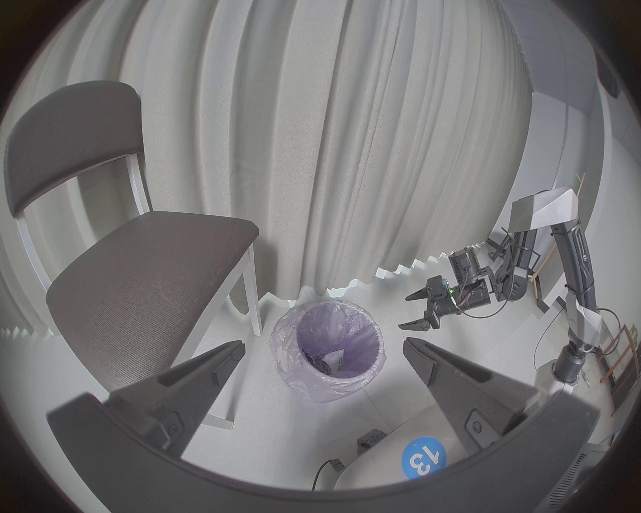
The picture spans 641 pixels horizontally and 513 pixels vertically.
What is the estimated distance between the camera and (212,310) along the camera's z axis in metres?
0.229

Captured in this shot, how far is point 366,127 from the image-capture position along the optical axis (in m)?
0.427

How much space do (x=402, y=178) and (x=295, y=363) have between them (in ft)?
2.364

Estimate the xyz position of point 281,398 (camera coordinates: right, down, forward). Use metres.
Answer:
(-0.114, 0.428, 0.431)

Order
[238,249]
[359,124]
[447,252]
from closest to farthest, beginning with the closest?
1. [238,249]
2. [359,124]
3. [447,252]

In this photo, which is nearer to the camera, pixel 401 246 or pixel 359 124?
pixel 359 124

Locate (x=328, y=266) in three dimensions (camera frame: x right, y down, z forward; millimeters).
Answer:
(38, 37, 729)

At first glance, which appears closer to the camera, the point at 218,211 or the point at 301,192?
the point at 218,211

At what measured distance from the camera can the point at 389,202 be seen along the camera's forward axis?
0.676 m

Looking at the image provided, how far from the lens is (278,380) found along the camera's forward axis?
0.475 m

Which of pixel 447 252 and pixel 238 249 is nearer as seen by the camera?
pixel 238 249

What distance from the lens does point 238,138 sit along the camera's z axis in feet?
1.066

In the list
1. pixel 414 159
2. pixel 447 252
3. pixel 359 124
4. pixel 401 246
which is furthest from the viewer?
pixel 447 252

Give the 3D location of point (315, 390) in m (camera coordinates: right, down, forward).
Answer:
(-0.008, 0.313, 0.346)

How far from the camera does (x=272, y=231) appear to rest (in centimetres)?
58.0

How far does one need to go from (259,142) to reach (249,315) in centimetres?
60.6

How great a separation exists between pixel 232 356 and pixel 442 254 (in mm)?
1778

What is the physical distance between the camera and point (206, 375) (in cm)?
5.8

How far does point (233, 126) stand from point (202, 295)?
0.349 meters

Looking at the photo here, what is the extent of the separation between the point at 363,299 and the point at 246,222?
2.287 feet

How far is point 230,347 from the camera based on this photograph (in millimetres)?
82

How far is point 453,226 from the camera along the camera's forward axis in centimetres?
105.1

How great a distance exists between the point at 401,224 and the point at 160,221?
3.222 ft
